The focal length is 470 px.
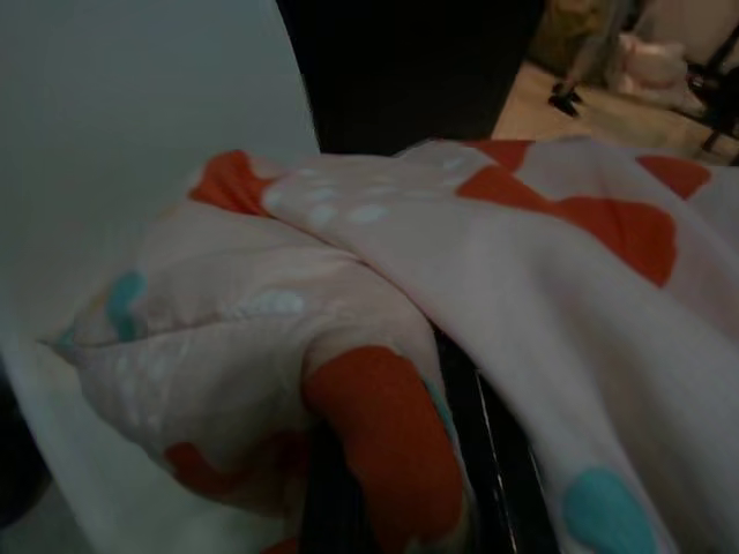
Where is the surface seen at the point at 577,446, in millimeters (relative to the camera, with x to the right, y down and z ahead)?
(28, 23, 63)

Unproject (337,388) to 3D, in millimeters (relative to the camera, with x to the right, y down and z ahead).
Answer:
(-5, 15, 64)

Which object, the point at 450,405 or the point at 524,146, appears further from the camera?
the point at 524,146

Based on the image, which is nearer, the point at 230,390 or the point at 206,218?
the point at 230,390

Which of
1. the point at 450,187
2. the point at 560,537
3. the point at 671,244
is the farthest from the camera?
the point at 450,187

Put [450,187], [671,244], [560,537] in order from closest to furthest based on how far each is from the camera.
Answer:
[560,537], [671,244], [450,187]

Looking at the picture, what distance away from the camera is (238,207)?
0.135 metres

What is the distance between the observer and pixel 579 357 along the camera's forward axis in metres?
0.072

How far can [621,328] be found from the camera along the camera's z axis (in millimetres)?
71

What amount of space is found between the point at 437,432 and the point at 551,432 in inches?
0.64

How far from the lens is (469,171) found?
0.137 m

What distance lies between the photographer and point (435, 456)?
0.195 ft

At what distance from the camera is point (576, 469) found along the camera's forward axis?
0.204ft

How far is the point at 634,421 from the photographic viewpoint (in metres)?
0.070

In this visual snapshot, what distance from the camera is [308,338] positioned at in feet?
0.241

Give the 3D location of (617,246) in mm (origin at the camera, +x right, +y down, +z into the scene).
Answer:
(52, -6, 101)

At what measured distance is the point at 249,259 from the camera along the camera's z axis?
0.304ft

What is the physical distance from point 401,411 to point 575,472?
0.025 m

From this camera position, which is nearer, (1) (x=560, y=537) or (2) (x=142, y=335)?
(1) (x=560, y=537)

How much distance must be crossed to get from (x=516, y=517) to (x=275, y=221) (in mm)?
92

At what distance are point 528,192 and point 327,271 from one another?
6.0 cm

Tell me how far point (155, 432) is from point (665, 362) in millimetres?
88
